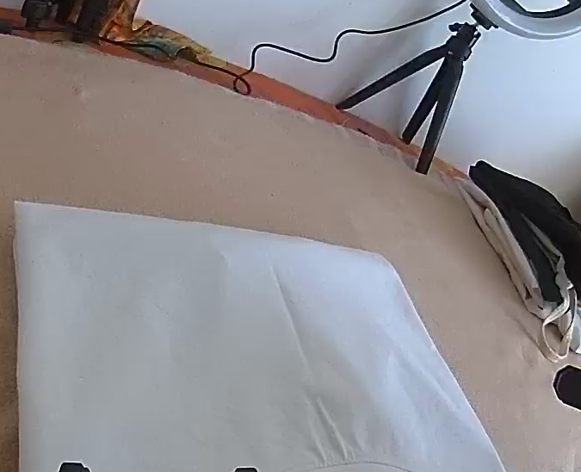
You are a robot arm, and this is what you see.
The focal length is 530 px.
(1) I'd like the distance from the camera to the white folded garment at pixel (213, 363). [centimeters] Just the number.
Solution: 21.1
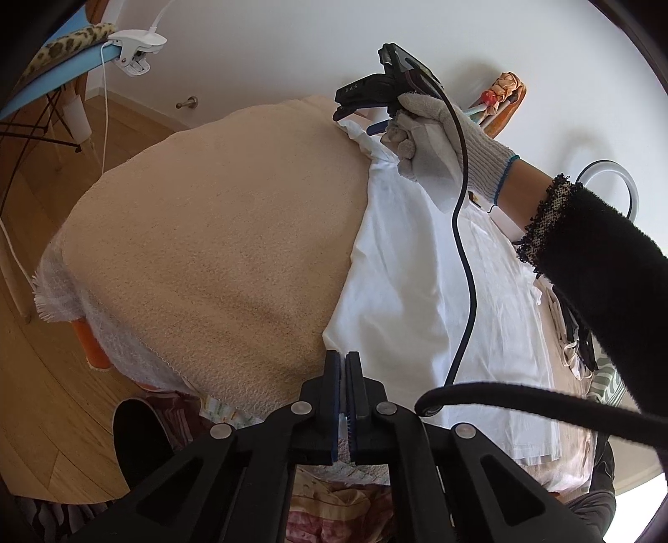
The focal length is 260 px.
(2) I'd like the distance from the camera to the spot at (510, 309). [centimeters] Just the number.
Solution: 30.8
